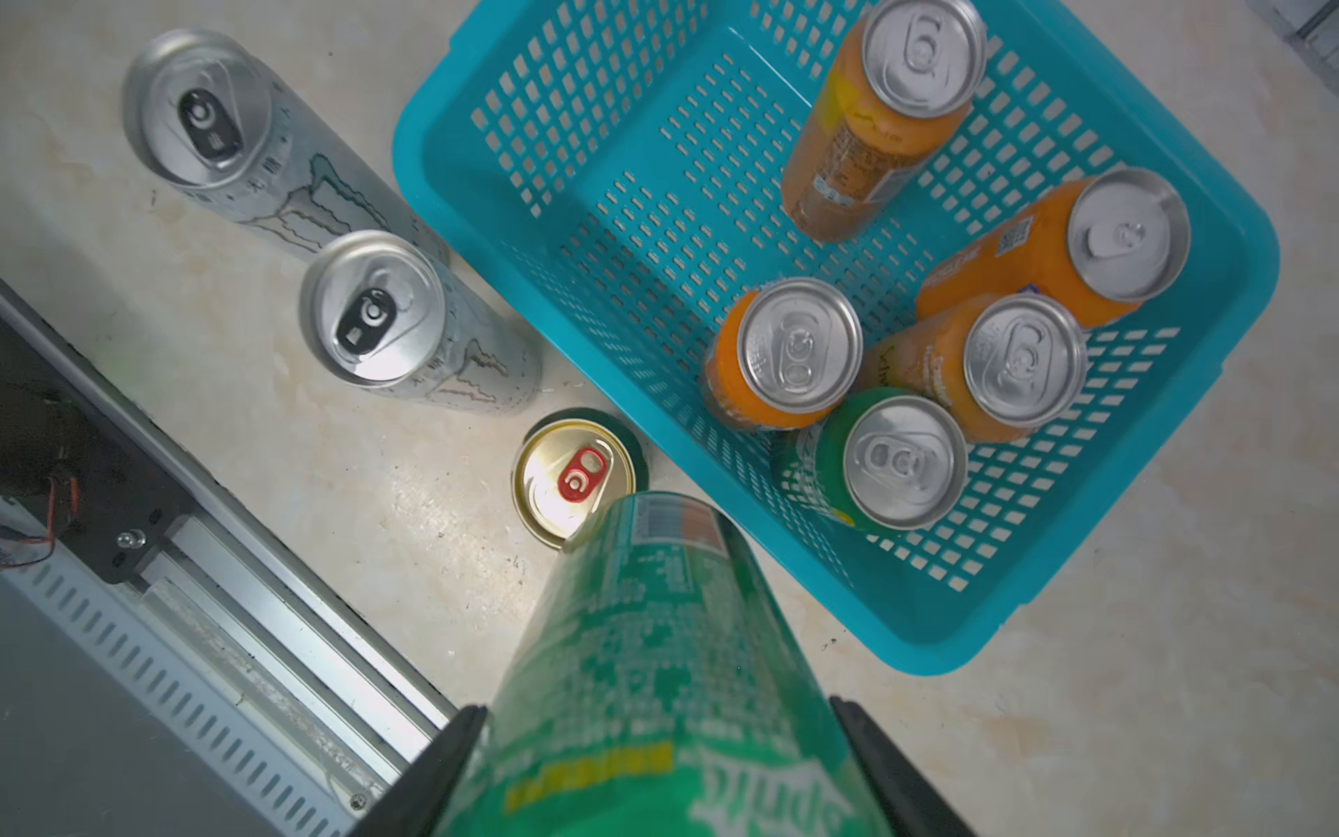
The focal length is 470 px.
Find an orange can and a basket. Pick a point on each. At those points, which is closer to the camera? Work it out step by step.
Orange can: pixel (1095, 248), depth ≈ 20.4 cm
Basket: pixel (597, 132), depth ≈ 28.7 cm
Compare the depths: 20.4 < 28.7
Closer: orange can
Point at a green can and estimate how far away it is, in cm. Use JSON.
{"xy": [876, 466], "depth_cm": 20.6}
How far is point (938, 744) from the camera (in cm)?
32.3
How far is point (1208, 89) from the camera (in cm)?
32.0
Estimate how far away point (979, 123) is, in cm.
26.2
